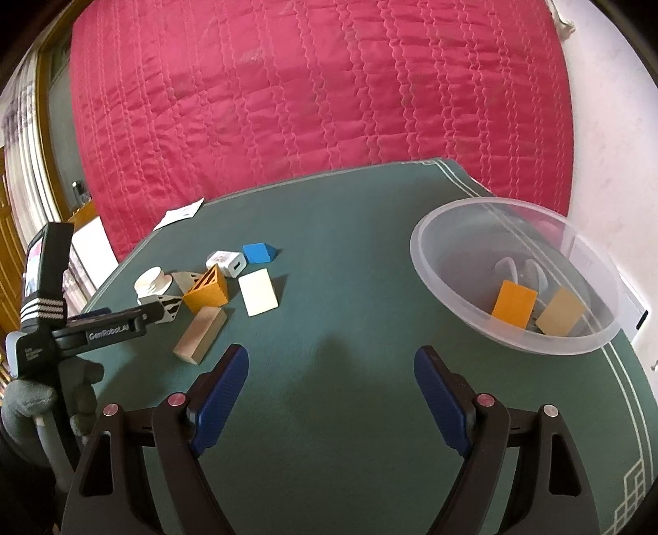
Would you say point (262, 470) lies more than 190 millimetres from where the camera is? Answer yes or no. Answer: no
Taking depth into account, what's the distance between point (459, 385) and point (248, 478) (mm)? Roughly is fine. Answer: 131 millimetres
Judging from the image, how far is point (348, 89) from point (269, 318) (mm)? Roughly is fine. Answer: 540 millimetres
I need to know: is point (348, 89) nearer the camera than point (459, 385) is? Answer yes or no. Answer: no
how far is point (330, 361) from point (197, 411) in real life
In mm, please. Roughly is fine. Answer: 121 millimetres
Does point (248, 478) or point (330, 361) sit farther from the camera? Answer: point (330, 361)
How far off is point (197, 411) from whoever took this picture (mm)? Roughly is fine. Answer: 62 millimetres
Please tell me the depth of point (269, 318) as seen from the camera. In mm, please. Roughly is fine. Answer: 221 millimetres
